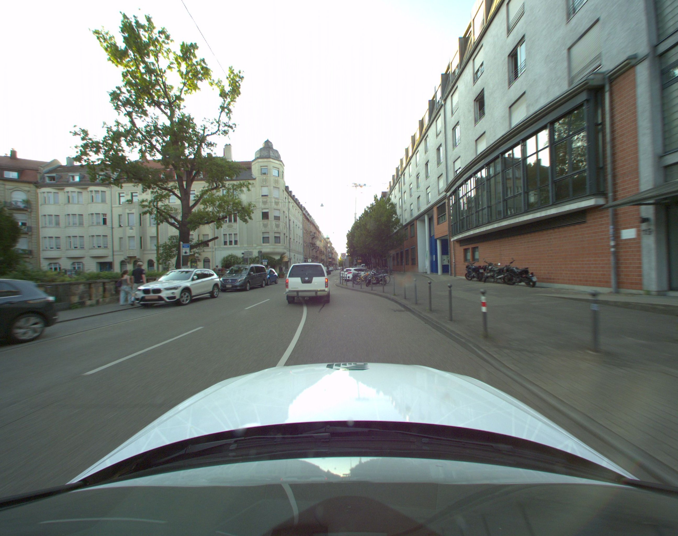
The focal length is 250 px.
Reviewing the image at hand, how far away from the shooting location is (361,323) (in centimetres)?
706

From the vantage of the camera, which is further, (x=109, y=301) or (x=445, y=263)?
(x=445, y=263)

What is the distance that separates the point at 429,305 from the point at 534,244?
7.51 meters

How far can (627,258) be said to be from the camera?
26.9 ft

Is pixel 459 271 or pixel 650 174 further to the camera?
pixel 459 271

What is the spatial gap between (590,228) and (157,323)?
1511cm

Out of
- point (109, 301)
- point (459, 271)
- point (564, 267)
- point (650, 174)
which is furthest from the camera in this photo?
point (459, 271)

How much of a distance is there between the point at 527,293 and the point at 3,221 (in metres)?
24.5

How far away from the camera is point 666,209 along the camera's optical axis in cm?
750

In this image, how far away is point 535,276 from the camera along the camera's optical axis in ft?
36.8

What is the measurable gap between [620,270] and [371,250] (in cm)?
3376

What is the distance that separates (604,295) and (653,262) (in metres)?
1.47

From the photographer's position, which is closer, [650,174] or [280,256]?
[650,174]

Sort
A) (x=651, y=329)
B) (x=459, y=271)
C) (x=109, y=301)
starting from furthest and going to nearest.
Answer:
(x=459, y=271) > (x=109, y=301) > (x=651, y=329)

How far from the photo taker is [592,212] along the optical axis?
931cm

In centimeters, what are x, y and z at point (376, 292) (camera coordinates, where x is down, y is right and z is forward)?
(146, 184, 1437)

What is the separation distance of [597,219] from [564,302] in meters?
4.07

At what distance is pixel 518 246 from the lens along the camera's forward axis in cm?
1345

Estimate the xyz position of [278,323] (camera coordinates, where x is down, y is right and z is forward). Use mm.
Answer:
(1586, -1858, 7184)

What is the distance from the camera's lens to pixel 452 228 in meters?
20.4

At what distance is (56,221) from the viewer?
40.7 meters

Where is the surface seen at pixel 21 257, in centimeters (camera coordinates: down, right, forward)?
(-49, -1713, 1350)

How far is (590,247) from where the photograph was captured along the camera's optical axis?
943cm
